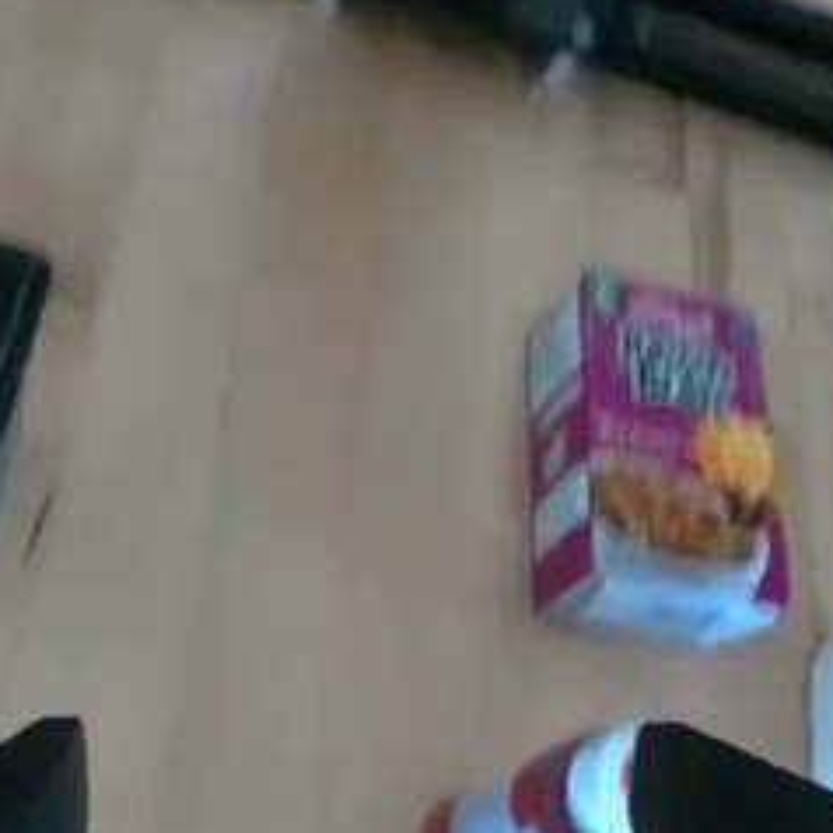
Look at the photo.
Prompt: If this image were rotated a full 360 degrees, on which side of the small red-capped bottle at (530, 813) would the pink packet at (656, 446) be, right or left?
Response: right

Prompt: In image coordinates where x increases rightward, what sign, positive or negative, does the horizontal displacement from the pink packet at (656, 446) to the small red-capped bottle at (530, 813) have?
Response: negative

